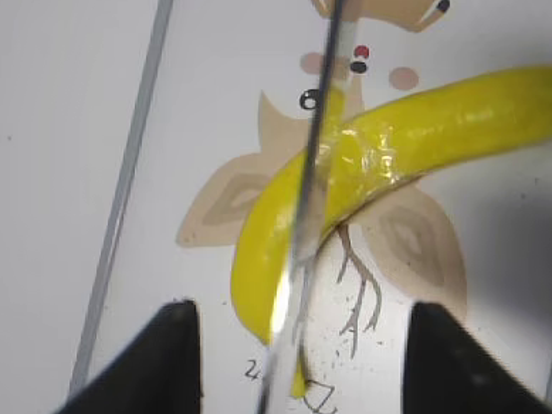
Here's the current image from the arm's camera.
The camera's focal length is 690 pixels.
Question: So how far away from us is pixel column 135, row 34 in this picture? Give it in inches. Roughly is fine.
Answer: about 14 in

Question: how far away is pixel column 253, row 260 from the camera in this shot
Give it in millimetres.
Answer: about 300 mm

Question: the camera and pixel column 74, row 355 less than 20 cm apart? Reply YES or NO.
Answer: NO

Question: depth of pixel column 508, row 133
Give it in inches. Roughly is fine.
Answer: about 10 in

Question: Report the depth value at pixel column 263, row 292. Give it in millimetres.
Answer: about 300 mm

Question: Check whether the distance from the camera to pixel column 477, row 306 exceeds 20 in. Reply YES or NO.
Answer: NO

